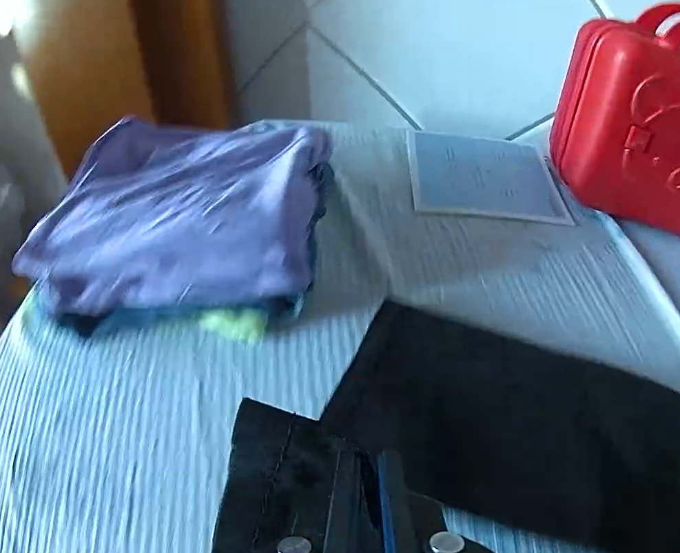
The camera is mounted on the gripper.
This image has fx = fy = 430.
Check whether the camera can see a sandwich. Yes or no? no
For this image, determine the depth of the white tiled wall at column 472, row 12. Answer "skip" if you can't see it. 0.599 meters
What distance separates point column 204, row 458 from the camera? 0.266 meters
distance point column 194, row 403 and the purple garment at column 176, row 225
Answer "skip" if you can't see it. 0.135 meters
